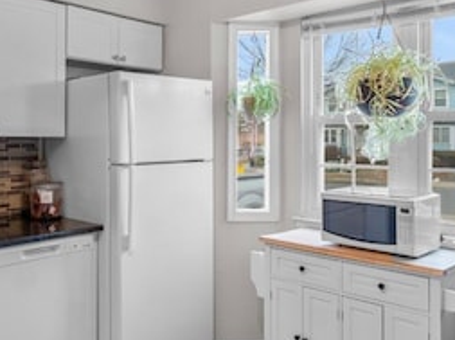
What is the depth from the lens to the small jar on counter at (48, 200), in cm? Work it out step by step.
Edge pixels: (46, 181), (46, 220)
Physical size across the view ≈ 23.5 cm
Size in the image = 220 − 181 = 39 px
Focal length ≈ 510 px
Distance from the camera = focal length × physical size / size in the image = 510 × 23.5 / 39 = 307.3 cm
